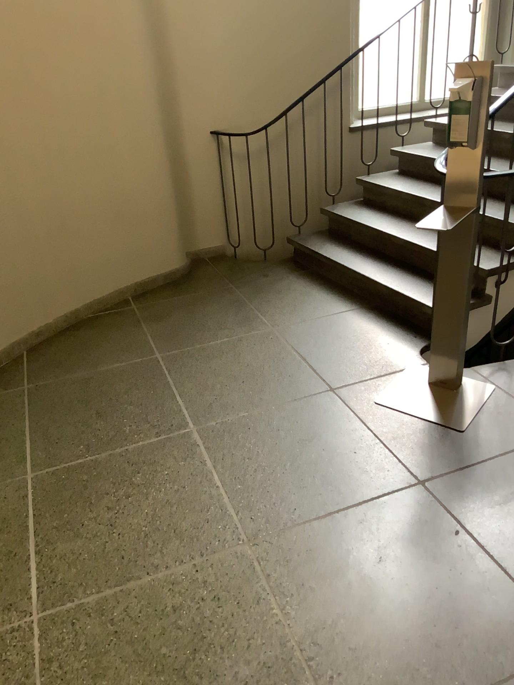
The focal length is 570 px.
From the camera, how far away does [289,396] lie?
264 cm

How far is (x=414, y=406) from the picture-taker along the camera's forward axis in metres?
2.49

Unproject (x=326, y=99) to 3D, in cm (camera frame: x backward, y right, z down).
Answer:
(-425, 53, -177)

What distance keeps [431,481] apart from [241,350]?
4.28 ft

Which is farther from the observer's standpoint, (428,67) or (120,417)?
(428,67)

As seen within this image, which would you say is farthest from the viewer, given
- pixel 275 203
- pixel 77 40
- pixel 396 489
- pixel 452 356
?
pixel 275 203

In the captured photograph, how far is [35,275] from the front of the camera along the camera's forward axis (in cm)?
322

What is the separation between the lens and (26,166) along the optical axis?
305 centimetres

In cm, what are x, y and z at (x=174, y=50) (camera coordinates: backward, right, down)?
(-376, -54, -188)

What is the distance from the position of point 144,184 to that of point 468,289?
2.21m

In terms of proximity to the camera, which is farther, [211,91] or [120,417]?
[211,91]

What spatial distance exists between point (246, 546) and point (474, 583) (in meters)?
0.70

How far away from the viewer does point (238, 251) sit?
14.7 feet

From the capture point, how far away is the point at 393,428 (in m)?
2.37

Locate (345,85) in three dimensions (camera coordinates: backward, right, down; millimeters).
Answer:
(-4398, 693, -1931)

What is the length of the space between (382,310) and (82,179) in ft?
6.38

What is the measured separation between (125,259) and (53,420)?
1.48 m

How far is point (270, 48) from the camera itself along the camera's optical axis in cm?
400

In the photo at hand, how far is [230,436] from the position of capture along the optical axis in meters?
2.41

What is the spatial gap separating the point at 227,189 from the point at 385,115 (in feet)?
4.46

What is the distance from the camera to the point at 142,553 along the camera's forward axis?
1.87 metres

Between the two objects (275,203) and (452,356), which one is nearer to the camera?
(452,356)

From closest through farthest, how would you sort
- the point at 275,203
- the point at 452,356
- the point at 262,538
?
the point at 262,538 < the point at 452,356 < the point at 275,203
